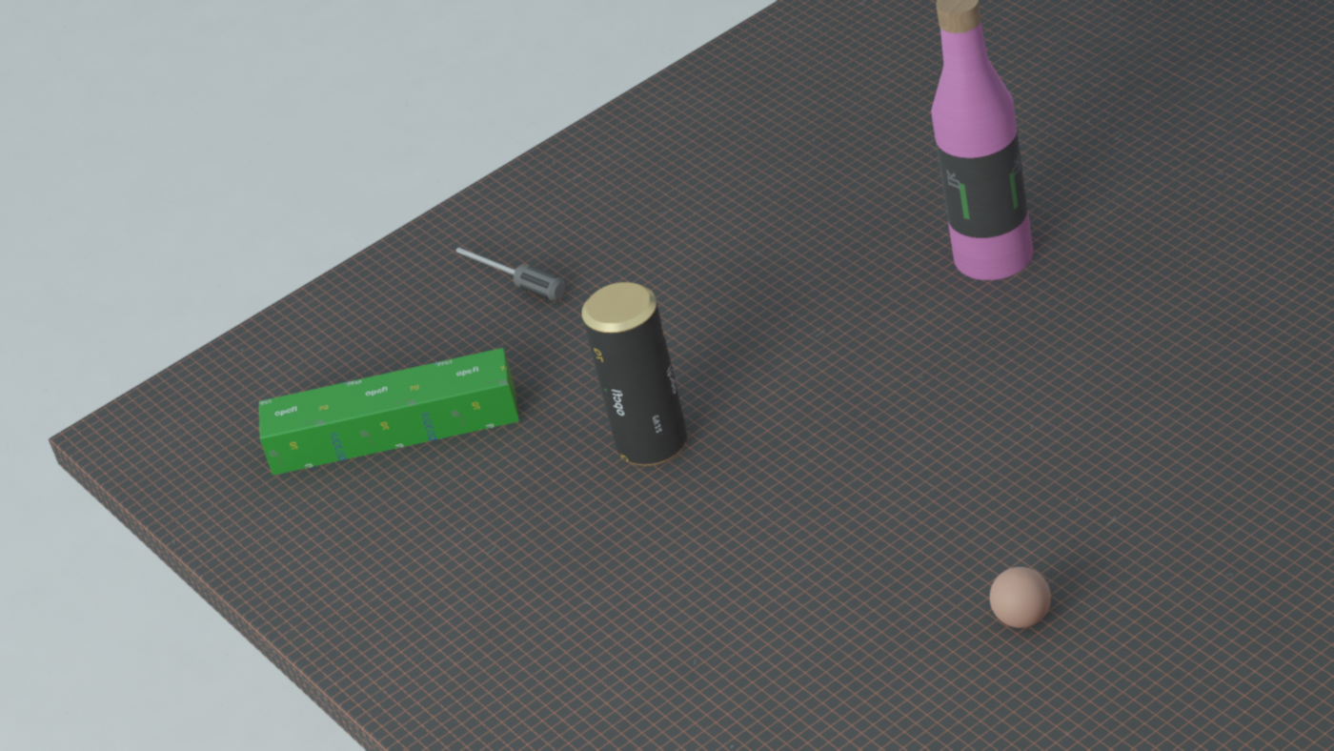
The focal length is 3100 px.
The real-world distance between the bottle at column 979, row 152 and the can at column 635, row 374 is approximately 1 foot.
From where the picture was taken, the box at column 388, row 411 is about 7 feet away.
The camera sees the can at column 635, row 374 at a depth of 7 feet.
